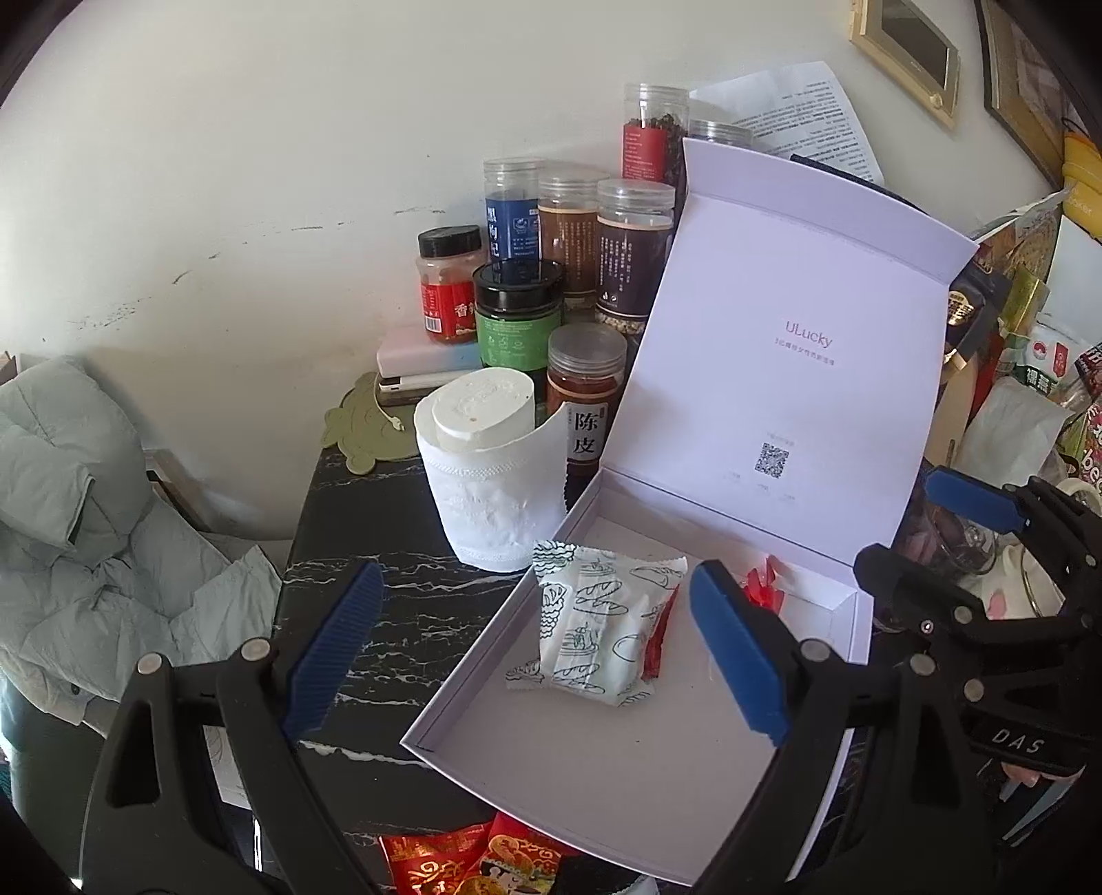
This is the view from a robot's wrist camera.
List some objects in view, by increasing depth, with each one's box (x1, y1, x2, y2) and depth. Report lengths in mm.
white snack packet: [506, 541, 687, 706]; 224 mm
white paper towel roll: [433, 368, 535, 452]; 235 mm
red snack packet: [642, 588, 679, 682]; 241 mm
white gift box: [402, 140, 976, 885]; 246 mm
white paper towel roll: [414, 390, 568, 572]; 246 mm
clear plastic jar: [688, 120, 753, 148]; 259 mm
clear plastic jar: [596, 180, 676, 335]; 267 mm
clear plastic jar: [621, 84, 689, 222]; 276 mm
clear plastic jar: [548, 323, 627, 472]; 289 mm
clear plastic jar: [539, 166, 605, 311]; 294 mm
green jar: [473, 259, 565, 402]; 297 mm
blue labeled jar: [484, 158, 543, 260]; 314 mm
clear plastic jar: [417, 225, 487, 343]; 348 mm
green coaster: [322, 372, 419, 475]; 409 mm

